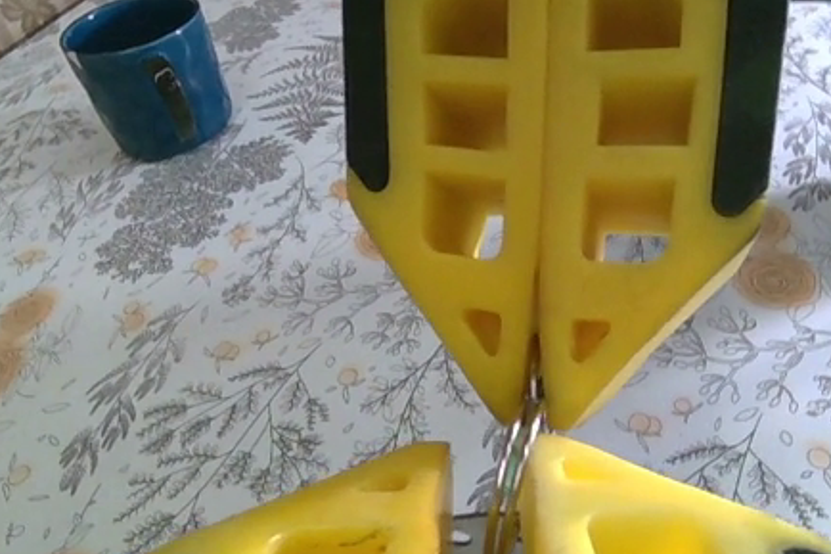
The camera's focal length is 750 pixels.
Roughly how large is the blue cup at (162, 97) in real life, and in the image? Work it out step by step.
Actual size ≈ 11.6 cm
Edge pixels: (119, 0), (186, 151)
Apparent size = √((186 − 119)² + (151 − 0)²) = 165 px
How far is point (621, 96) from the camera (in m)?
0.088
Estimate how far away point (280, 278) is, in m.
0.403
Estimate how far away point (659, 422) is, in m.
0.309
